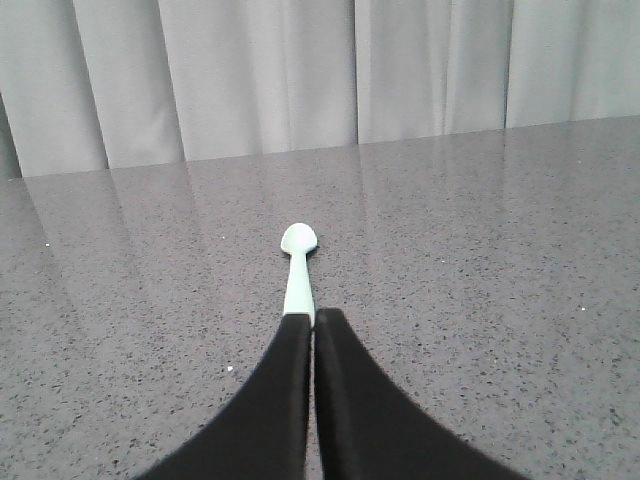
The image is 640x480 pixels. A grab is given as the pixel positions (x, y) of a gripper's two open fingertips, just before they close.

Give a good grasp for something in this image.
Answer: [[278, 267], [321, 264]]

